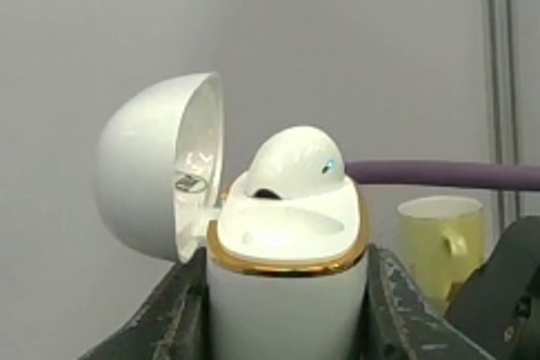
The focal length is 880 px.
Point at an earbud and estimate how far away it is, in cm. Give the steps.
Pixel: (298, 161)
Opposite edges: (247, 171), (341, 155)
Apparent span = √((341 - 247)² + (171 - 155)²) = 95 px
True span ≈ 1.5 cm
Distance = focal length × true span / apparent span = 880 × 1.5 / 95 = 13.9 cm
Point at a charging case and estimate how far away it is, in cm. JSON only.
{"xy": [283, 258], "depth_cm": 11.2}
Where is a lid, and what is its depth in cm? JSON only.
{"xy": [161, 147], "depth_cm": 11.5}
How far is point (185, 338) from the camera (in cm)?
10.6
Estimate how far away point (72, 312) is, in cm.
76.7
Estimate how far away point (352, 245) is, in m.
0.12
